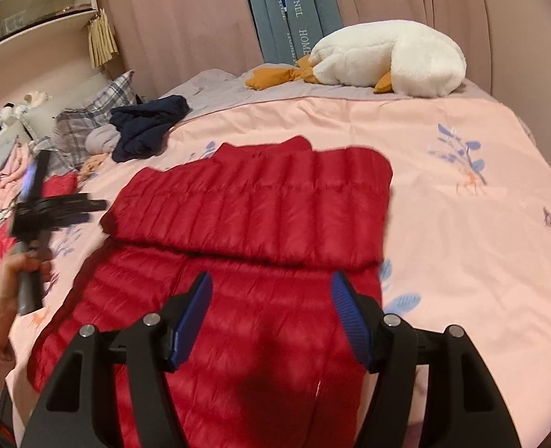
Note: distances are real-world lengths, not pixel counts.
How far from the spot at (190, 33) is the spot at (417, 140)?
Around 139.6 centimeters

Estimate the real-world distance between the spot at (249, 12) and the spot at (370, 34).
Around 82.9 centimeters

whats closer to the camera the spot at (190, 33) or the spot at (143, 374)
The spot at (143, 374)

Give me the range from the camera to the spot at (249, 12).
Around 86.2 centimeters

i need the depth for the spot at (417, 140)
Around 39.3 centimeters

